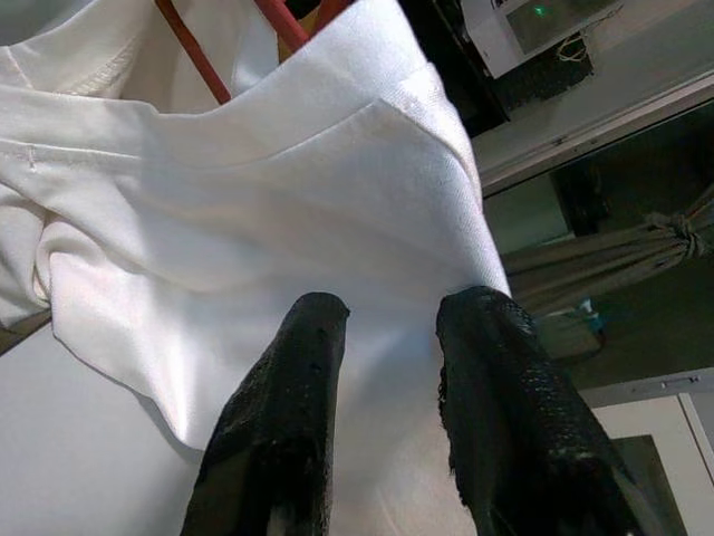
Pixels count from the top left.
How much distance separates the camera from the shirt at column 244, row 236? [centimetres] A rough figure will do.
Depth: 13 centimetres.
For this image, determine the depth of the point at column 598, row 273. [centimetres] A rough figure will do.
It's about 114 centimetres away.
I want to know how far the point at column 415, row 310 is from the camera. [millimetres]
It's about 102 millimetres away.
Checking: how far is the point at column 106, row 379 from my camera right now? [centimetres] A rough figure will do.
18 centimetres.
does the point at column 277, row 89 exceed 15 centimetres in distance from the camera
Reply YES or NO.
NO.
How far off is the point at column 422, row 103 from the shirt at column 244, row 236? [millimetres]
About 73 millimetres apart.
